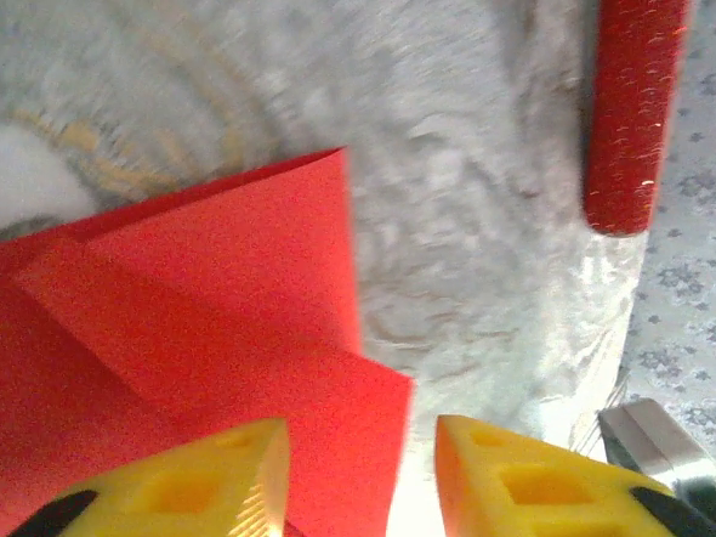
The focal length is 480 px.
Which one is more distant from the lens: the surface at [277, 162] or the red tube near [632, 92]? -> red tube near [632, 92]
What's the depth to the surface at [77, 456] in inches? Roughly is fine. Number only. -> 4
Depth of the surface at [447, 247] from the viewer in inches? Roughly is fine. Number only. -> 7
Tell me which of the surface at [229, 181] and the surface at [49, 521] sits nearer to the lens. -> surface at [49, 521]
